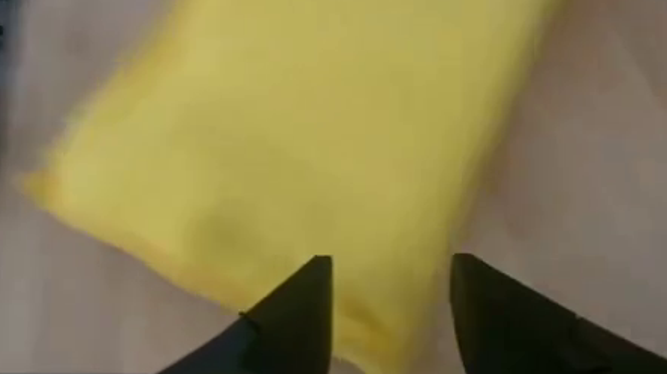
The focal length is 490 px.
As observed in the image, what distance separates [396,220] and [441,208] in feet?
0.044

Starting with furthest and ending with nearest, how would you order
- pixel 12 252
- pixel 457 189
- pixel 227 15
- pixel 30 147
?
1. pixel 30 147
2. pixel 12 252
3. pixel 227 15
4. pixel 457 189

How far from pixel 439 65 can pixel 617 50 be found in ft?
0.163

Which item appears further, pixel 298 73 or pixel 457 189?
pixel 298 73

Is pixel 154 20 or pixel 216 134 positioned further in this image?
pixel 154 20

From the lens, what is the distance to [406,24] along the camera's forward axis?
0.163m

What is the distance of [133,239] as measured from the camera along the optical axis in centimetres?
17.5

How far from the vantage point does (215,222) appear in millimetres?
165

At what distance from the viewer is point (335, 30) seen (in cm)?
17.3

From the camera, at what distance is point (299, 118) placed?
0.167m

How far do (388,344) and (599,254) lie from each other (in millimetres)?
59

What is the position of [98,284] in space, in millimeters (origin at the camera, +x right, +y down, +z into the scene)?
(-90, 37, 190)

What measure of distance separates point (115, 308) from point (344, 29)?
0.430 ft

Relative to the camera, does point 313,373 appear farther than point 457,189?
No

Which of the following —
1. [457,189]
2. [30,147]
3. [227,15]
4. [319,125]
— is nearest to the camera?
[457,189]

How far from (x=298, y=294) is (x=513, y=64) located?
10.2 cm

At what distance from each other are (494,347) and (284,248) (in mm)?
84

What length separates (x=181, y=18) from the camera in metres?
0.210

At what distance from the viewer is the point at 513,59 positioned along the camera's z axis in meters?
0.145

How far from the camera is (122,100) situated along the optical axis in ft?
0.662

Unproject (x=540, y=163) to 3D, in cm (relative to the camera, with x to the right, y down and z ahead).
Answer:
(5.7, -0.6, 13.3)

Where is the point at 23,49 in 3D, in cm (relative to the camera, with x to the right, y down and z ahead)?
(-17.6, -7.8, 28.0)

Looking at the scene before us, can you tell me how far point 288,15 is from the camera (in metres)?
0.184
